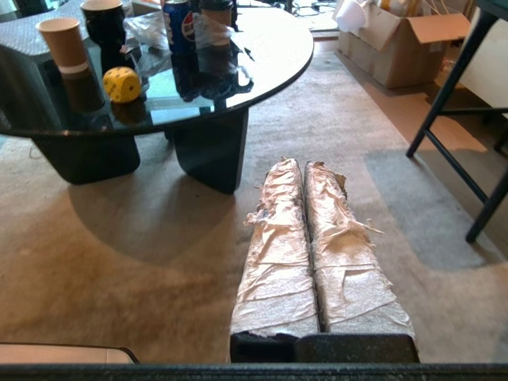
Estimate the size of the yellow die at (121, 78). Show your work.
Real size ≈ 6.6 cm
Endpoints: (121, 66), (121, 102)
Size in pixels = 102 - 66 = 36 px
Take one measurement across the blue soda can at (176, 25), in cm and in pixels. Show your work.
Real size ≈ 6.1 cm
Endpoints: (166, 27), (193, 24)
Size in pixels = √((193 - 166)² + (27 - 24)²) = 27 px
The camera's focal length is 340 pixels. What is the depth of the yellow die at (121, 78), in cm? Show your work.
Depth = focal length · real size / size in pixels = 340 · 6.6 / 36 = 62.3 cm
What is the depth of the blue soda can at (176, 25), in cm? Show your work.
Depth = focal length · real size / size in pixels = 340 · 6.1 / 27 = 76.8 cm
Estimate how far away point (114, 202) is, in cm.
106.1
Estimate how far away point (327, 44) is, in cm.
205.1
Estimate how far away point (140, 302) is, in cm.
82.5
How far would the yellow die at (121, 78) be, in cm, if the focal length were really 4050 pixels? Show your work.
Depth = focal length · real size / size in pixels = 4050 · 6.6 / 36 = 742.5 cm
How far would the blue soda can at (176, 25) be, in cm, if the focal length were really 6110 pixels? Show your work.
Depth = focal length · real size / size in pixels = 6110 · 6.1 / 27 = 1380.4 cm
